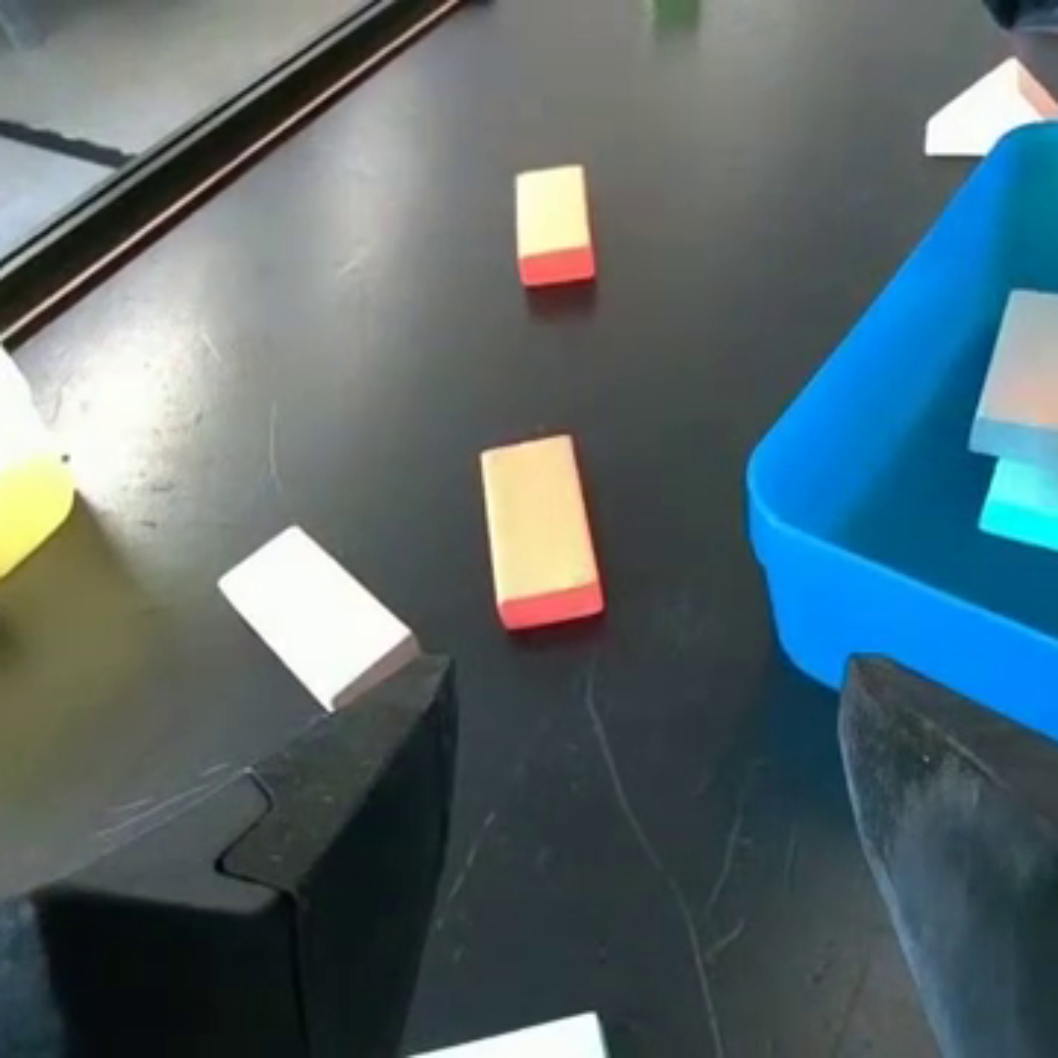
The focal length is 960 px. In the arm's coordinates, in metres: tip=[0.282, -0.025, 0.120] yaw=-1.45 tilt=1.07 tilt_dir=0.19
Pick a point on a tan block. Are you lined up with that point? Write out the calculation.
Tan block: at (1047, 371)
Where the gripper would land if lowered vertically: (695, 1011)
Gap right in the picture ≈ 0.111 m
Gap up in the picture ≈ 0.150 m
Picture right, in the arm's axes = (cos(yaw), sin(yaw)) = (cos(-1.45), sin(-1.45)) = (0.121, -0.993)
Picture up, in the arm's axes = (-sin(yaw), cos(yaw)) = (0.993, 0.121)
Move = gap right × picture right + gap up × picture up = 0.111 × (0.121, -0.993) + 0.150 × (0.993, 0.121) = (0.162, -0.092) m
New position = tip + move = (0.282, -0.025) + (0.162, -0.092) = (0.444, -0.117) m
Length of the move = √(0.162² + (-0.092)²) = 0.186 m
Lined up (within 0.02 m)? 0.186 ≥ 0.02, so no
